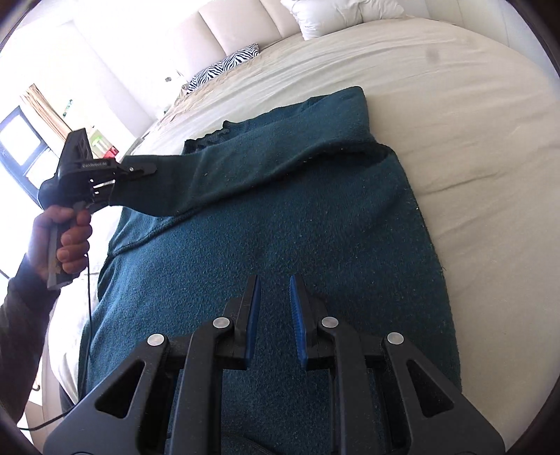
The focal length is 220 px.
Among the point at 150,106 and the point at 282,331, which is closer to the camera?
the point at 282,331

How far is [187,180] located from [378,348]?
271 mm

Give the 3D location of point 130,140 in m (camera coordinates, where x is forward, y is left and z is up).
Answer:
(1.840, 1.564, 0.911)

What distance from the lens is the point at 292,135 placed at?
8.82 inches

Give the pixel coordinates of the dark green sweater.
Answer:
(286, 224)

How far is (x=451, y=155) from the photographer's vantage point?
122 mm

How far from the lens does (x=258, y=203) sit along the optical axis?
0.647 feet

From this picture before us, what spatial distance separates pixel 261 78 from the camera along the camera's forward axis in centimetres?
52.6

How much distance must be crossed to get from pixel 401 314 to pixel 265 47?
6.052ft

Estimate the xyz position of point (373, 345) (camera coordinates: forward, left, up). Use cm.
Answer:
(6.3, -3.6, -4.4)

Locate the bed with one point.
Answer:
[454, 123]

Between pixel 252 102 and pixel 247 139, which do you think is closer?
pixel 247 139

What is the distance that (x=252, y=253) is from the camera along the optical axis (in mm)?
164

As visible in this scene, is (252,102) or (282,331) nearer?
(282,331)

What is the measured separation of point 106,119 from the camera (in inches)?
62.18

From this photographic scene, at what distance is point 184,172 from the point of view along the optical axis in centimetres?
27.0

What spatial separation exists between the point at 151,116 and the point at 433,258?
2.75 meters

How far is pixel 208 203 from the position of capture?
23.3cm

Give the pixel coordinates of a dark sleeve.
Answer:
(21,291)

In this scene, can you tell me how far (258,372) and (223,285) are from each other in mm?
72
